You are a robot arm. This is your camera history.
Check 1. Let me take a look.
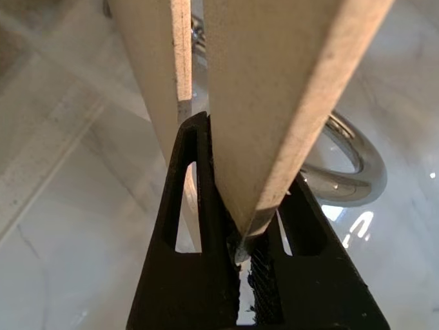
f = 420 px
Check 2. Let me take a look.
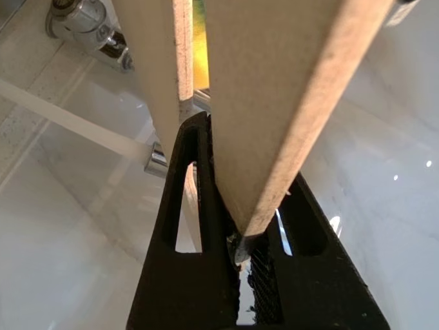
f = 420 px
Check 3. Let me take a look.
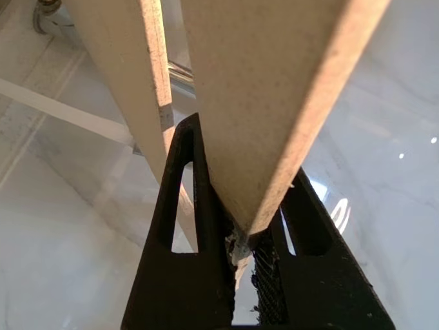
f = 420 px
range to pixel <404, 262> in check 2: 0.49 metres
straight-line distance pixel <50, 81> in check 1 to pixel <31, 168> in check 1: 0.10 metres
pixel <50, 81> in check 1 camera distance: 0.43 metres
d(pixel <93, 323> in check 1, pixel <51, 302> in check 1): 0.05 metres
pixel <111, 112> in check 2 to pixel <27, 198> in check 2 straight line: 0.15 metres
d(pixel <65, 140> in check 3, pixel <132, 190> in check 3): 0.11 metres
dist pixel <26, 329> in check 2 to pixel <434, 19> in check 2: 0.64 metres
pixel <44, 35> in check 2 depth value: 0.47 metres
